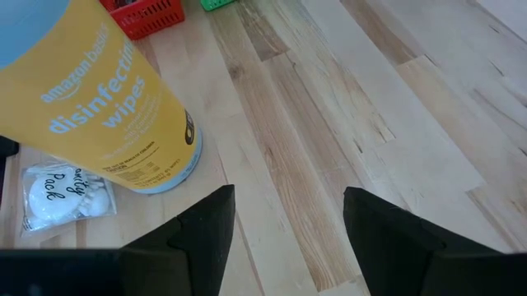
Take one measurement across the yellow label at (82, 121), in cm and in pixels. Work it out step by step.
Real size ≈ 9.4 cm
Opposite edges: (46, 151), (150, 67)
Size in the image = √((150 - 46)² + (151 - 67)²) = 134 px
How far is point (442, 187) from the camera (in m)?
0.240
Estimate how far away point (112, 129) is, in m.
0.188
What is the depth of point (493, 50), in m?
0.287
